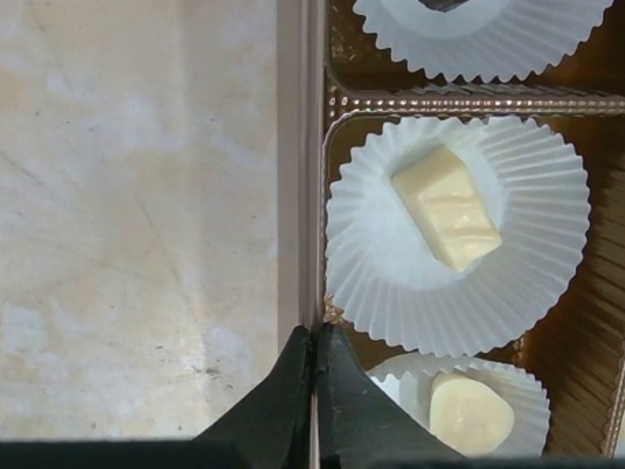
**Question:** Measured from the camera, is point <606, 375> farther than point <312, 112>? Answer yes or no.
**Answer:** Yes.

**Question:** Check: point <516, 119> nearer than 9.5 cm to camera? Answer yes or no.
**Answer:** No.

**Question:** For the log: distance between point <575, 54> and point <312, 112>, in centimetres? A rough figure will do.
**Answer:** 9 cm.

**Question:** Please identify which of point <286, 319> and point <565, 45> is nearest the camera.
**Answer:** Point <565, 45>.

**Question:** Let me know the depth of point <231, 26>. I need it in centimetres. A rough figure will do.
**Answer:** 17 cm.

**Question:** Distance of point <575, 54> from the lens, in centimetres? A rough figure will do.
**Answer:** 17 cm.

